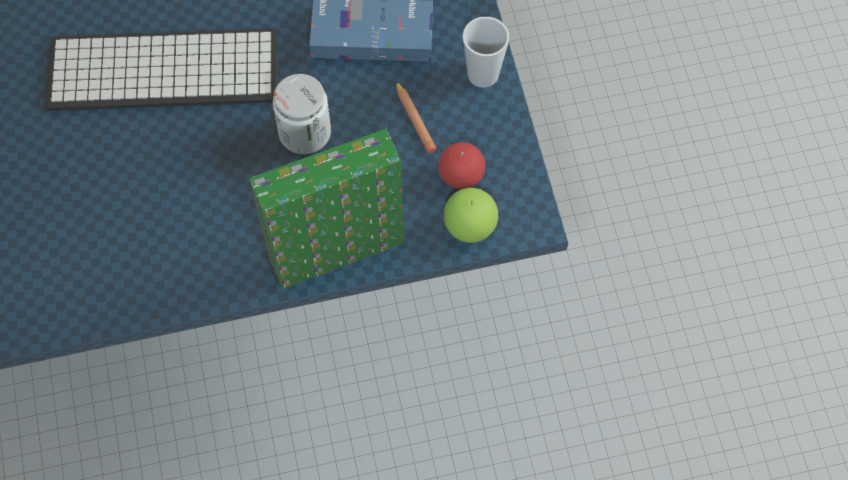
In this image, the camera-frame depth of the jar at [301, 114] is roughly 2.02 meters.
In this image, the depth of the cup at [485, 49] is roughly 2.16 meters.
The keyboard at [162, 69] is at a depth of 2.17 meters.
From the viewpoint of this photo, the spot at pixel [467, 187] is 2.07 meters away.
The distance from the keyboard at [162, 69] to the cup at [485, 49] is 0.51 meters.
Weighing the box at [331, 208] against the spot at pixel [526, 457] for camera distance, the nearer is the box at [331, 208].
